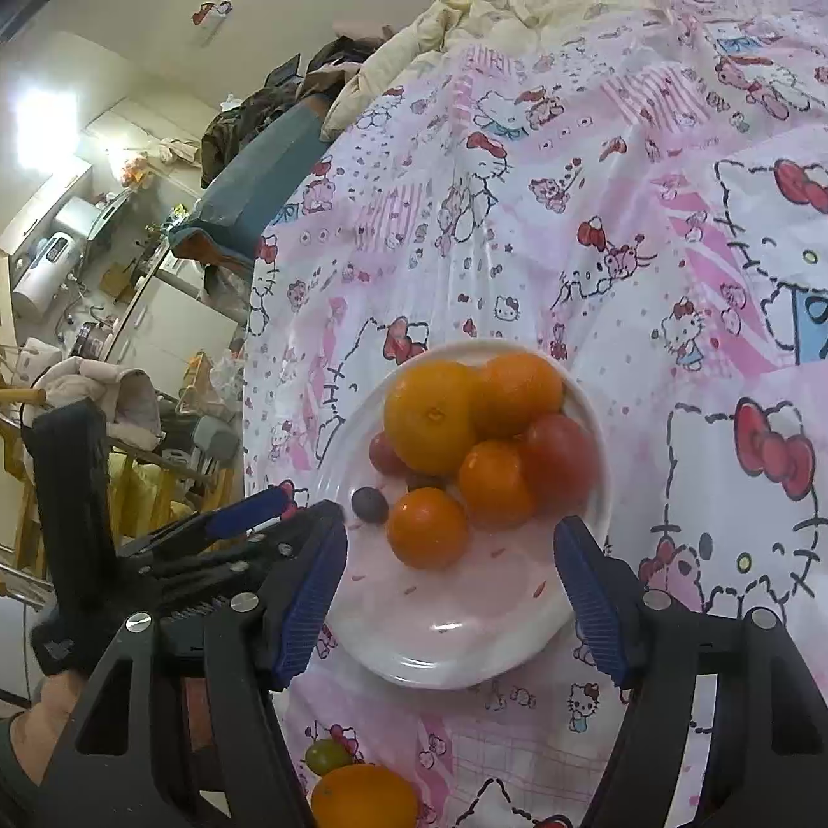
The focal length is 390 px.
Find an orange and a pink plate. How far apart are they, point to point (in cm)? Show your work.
Orange: at (428, 427), depth ~ 19.8 cm
Pink plate: at (453, 628), depth ~ 18.6 cm
Offset across the image ~ 10.6 cm
Depth offset = 19.8 - 18.6 = 1.2 cm
Total distance = sqrt(offset across the image**2 + depth offset**2) = sqrt(10.6**2 + 1.2**2) = 10.7 cm
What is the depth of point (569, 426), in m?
0.15
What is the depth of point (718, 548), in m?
0.12
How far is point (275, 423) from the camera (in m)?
0.34
